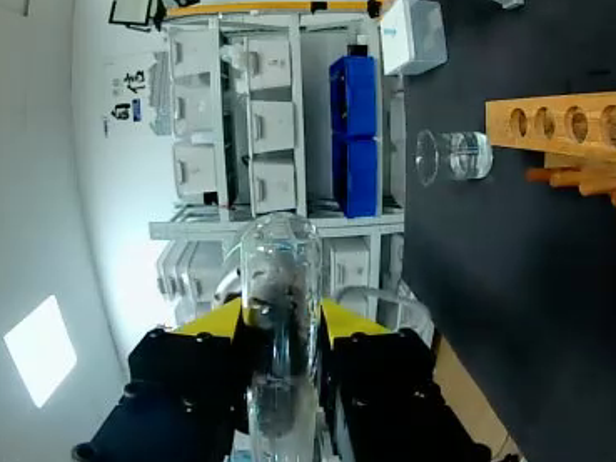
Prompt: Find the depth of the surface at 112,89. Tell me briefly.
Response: The surface at 112,89 sits about 2.09 meters away.

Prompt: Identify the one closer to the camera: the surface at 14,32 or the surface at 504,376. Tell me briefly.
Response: The surface at 504,376 is nearer the lens.

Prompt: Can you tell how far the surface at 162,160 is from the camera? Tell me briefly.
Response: About 2.29 meters.

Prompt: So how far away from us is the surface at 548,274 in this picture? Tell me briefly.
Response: Close to 0.29 meters.

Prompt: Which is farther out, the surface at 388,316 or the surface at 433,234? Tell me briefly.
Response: I think the surface at 388,316.

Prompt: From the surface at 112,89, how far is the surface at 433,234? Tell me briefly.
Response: It comes to 2.42 meters.

